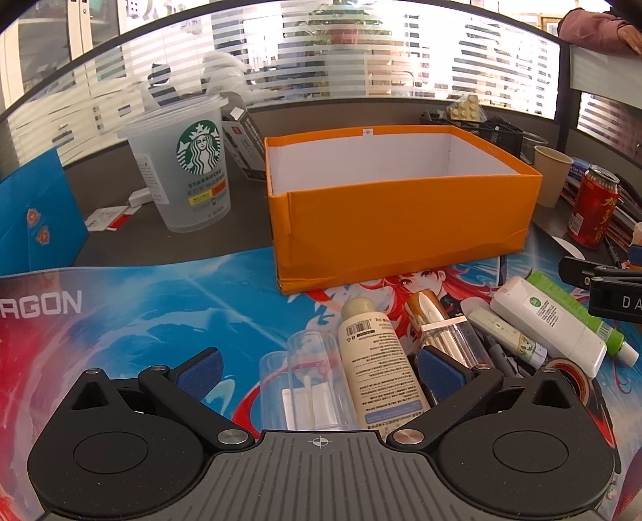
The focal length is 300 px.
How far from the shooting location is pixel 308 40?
1.282 ft

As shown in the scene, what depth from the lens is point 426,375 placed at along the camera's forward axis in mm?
123

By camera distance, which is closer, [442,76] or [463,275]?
[463,275]

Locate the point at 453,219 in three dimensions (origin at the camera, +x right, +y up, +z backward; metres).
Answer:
(0.122, 0.053, -0.256)

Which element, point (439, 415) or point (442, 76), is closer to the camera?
point (439, 415)

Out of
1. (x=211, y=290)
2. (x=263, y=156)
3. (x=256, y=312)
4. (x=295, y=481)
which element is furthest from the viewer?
(x=263, y=156)

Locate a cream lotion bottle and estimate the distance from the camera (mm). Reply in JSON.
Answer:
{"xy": [377, 365], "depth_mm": 190}

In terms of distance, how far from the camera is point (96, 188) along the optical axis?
0.496 metres

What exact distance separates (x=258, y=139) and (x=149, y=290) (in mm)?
272

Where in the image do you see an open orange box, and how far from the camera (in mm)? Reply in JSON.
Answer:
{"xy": [401, 217], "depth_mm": 245}

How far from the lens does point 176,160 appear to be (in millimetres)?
323

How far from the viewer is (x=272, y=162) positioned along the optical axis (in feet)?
1.238

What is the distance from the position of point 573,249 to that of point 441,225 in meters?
0.252

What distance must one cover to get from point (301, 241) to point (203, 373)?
0.154 m

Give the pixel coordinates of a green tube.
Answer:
(582, 317)

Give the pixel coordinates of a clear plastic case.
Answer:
(309, 385)

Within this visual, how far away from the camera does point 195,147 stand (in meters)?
0.327

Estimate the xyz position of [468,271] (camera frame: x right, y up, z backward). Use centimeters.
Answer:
(15.5, 0.5, -29.2)

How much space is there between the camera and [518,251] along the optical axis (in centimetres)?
30.8

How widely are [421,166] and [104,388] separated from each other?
1.539 ft

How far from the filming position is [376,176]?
1.401ft

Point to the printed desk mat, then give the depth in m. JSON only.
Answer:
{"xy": [161, 305], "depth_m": 0.284}

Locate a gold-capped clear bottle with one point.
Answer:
[445, 329]
